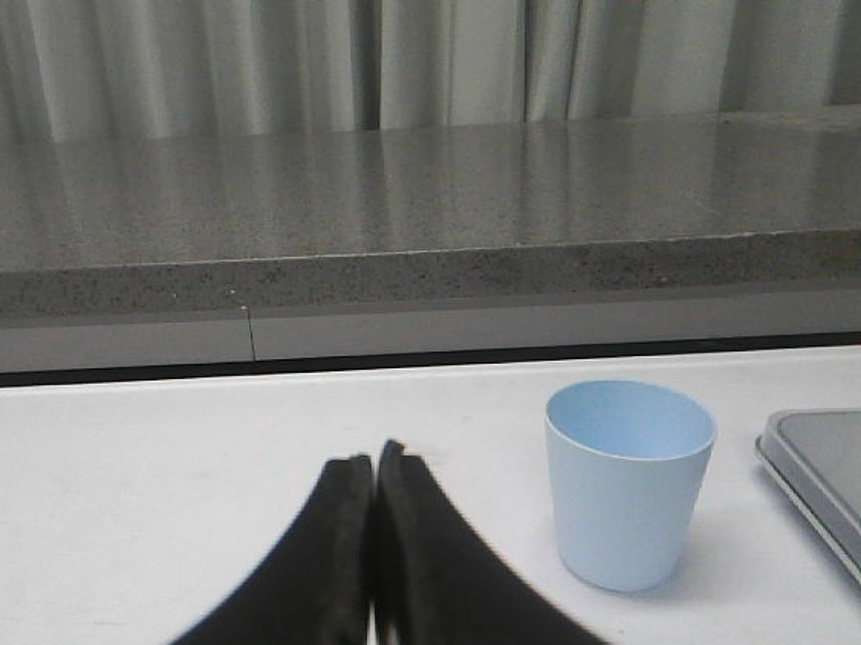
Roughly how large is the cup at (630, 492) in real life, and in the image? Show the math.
True size ≈ 10.1 cm
Endpoints: (630, 381), (630, 590)
Apparent size = 590 - 381 = 209 px
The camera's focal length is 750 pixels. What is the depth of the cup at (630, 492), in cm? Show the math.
Depth = focal length × true size / apparent size = 750 × 10.1 / 209 = 36.2 cm
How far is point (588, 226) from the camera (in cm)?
59.0
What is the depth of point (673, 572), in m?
0.369
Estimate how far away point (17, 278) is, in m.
0.557
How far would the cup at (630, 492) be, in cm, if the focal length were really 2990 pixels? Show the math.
Depth = focal length × true size / apparent size = 2990 × 10.1 / 209 = 144.5 cm
